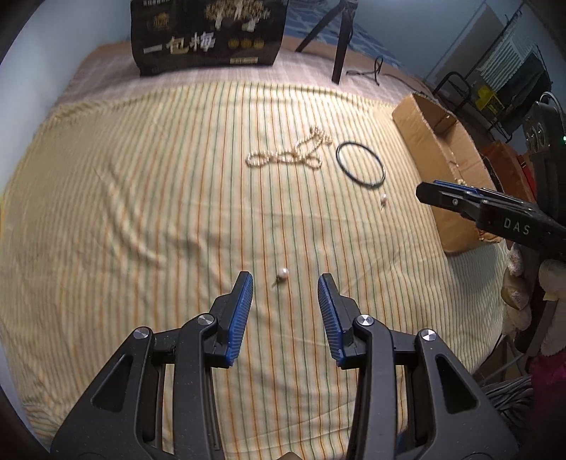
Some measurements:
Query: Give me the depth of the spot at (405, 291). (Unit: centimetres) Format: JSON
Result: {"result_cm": 20.1}
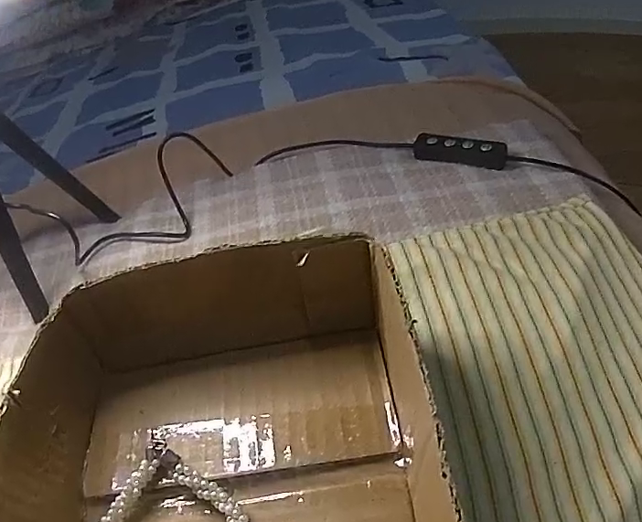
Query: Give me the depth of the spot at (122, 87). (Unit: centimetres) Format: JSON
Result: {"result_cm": 77.3}
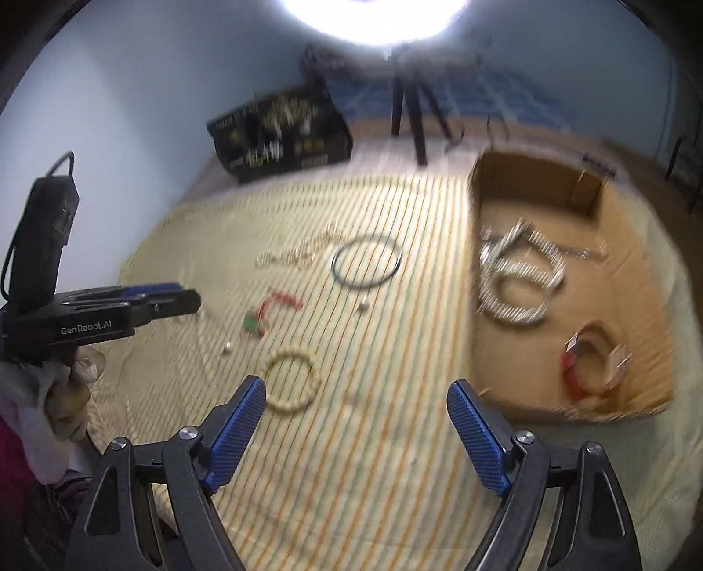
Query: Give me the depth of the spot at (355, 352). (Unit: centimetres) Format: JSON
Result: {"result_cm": 22.2}
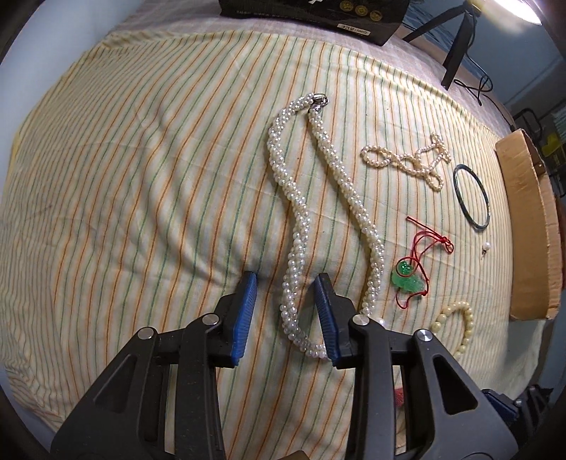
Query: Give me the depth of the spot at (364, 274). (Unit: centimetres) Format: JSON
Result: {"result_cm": 12.4}
